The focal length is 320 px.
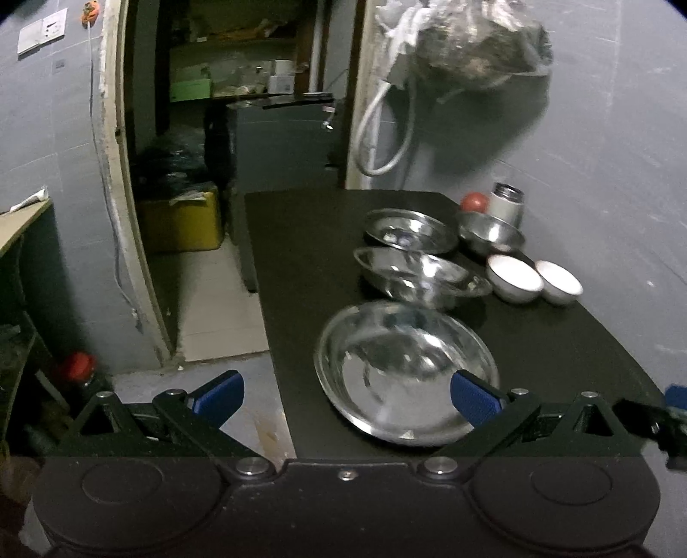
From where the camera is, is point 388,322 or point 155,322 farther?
point 155,322

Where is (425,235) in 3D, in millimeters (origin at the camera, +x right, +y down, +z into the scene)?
(137, -106, 545)

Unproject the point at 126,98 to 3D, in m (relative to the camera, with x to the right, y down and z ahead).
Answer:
(-0.639, -0.572, 0.629)

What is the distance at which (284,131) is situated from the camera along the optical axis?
1.118 meters

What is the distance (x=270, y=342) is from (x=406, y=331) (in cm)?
14.2

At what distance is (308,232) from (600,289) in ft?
1.658

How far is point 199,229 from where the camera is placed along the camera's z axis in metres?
1.712

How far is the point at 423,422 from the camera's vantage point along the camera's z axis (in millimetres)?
251

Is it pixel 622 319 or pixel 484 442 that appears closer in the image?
pixel 484 442

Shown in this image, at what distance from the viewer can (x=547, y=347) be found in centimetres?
35.5

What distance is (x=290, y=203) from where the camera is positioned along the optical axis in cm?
61.0

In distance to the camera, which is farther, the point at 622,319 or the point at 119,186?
the point at 119,186

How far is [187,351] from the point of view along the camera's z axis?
1.234 metres

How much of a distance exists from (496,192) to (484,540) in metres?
0.618

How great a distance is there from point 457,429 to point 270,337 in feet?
0.664

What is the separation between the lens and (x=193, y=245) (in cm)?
177.2

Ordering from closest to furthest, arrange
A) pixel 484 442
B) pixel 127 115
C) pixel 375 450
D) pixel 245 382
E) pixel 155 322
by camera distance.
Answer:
pixel 484 442, pixel 375 450, pixel 127 115, pixel 155 322, pixel 245 382

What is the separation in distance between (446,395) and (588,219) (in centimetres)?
40.7

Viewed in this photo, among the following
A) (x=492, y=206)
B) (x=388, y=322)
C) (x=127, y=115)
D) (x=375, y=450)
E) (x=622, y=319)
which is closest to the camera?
(x=375, y=450)

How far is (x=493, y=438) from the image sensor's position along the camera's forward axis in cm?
6.8

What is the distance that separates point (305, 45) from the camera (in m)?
1.568

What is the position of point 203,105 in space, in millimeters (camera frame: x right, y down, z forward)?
(-896, -1186, 1597)

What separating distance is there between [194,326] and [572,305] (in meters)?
1.412
